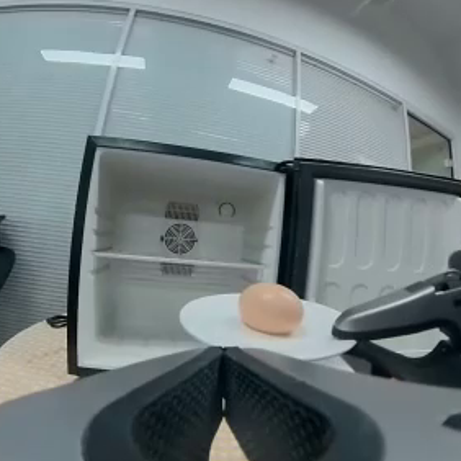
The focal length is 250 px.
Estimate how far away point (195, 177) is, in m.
0.565
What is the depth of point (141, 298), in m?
0.630
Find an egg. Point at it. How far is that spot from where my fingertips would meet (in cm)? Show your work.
Where the fingertips would meet: pixel (231, 343), depth ≈ 11.0 cm
Egg: pixel (270, 308), depth ≈ 17.9 cm
Ahead = object depth - fingertip depth = 17.9 - 11.0 = 6.9 cm
Right of the fingertips ≈ 3.5 cm
Down from the fingertips ≈ 0.6 cm
Straight-line distance = sqrt(ahead^2 + right^2 + down^2) = sqrt(6.9^2 + 3.5^2 + 0.6^2) = 7.8 cm
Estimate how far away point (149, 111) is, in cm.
121.2
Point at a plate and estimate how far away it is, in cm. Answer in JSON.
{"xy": [213, 322], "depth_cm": 18.2}
